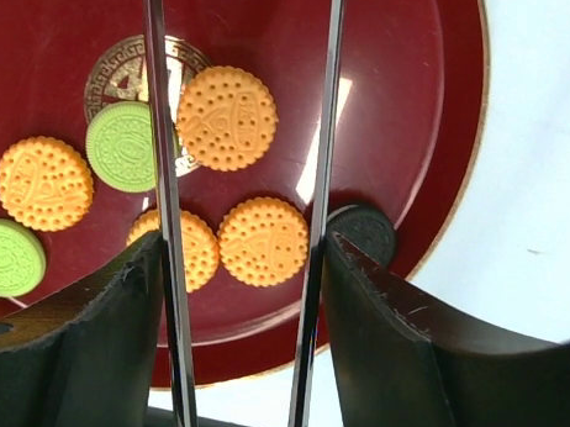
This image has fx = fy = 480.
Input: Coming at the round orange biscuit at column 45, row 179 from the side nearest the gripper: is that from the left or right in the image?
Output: right
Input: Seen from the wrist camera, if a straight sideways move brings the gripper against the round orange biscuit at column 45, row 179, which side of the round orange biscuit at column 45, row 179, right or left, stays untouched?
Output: left
